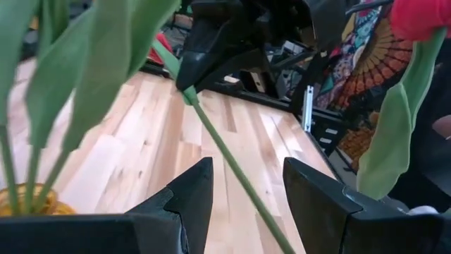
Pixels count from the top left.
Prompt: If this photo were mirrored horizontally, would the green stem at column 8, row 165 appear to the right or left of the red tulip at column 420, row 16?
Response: right

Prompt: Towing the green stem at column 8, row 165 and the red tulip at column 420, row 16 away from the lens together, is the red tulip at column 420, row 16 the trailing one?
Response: yes

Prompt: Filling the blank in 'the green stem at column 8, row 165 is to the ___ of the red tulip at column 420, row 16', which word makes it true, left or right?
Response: left

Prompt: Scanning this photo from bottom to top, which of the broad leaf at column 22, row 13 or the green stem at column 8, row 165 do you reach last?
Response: the broad leaf

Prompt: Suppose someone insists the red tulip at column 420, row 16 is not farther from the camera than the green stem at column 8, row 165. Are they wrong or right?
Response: right

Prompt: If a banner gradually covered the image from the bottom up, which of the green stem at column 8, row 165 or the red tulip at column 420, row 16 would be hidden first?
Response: the green stem

